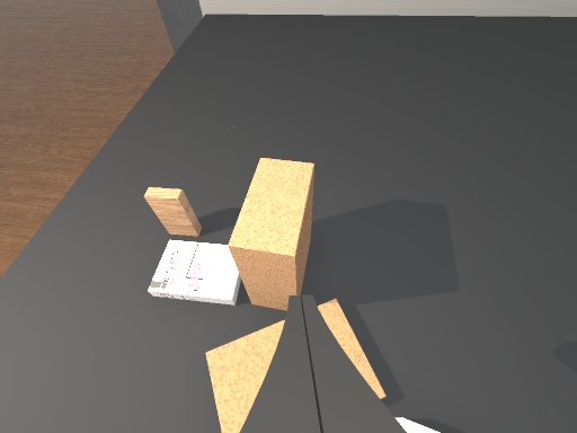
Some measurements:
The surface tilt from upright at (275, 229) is 90°.
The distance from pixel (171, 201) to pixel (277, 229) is 7in.
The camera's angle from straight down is 36°.
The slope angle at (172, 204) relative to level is 90°.
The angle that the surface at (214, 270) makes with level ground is 0°.
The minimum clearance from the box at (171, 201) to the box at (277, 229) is 4in.
